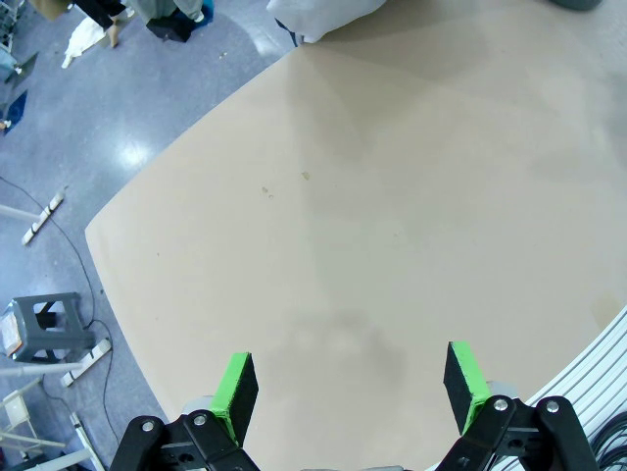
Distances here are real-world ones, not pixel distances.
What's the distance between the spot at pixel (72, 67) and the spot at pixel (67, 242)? About 133 centimeters
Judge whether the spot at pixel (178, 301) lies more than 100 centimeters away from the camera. No
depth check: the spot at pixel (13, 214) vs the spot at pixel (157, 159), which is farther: The spot at pixel (13, 214)
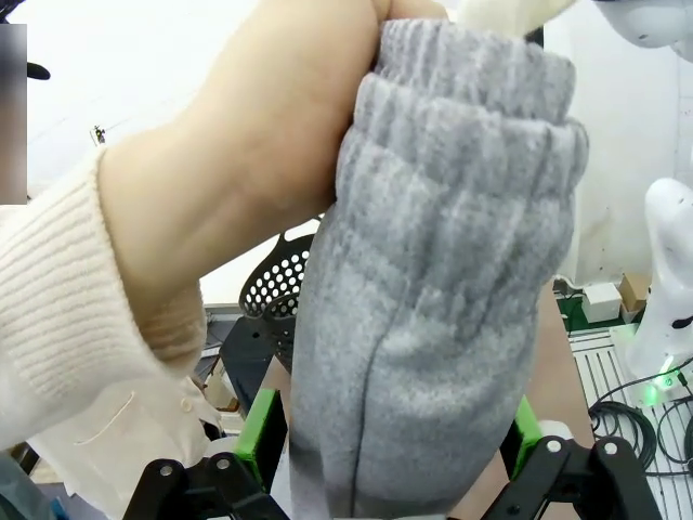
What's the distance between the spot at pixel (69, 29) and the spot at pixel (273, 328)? About 217 centimeters
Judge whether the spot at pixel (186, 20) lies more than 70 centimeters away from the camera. Yes
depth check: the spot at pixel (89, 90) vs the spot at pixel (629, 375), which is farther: The spot at pixel (89, 90)
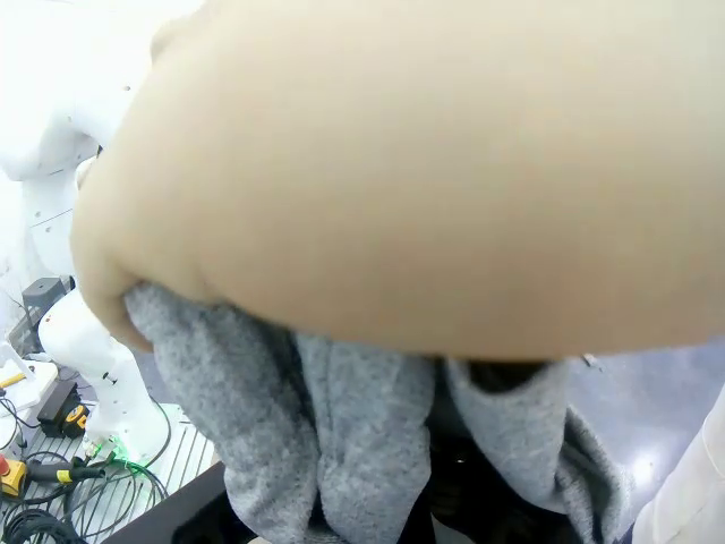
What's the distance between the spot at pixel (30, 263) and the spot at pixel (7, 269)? About 28 centimeters
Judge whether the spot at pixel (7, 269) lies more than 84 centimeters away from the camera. Yes
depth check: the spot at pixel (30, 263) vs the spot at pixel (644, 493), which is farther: The spot at pixel (30, 263)
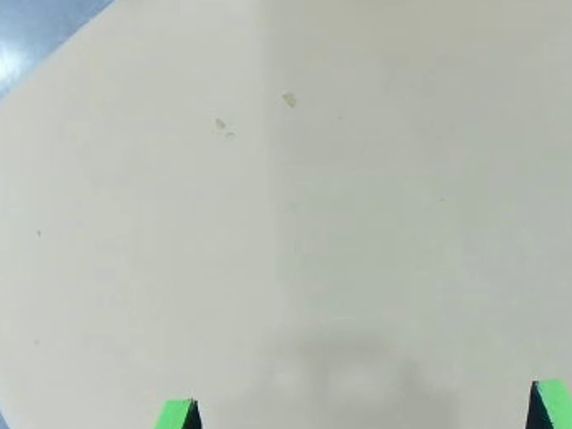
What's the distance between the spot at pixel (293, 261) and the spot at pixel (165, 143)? About 14 centimeters
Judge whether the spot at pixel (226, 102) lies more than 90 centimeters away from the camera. No
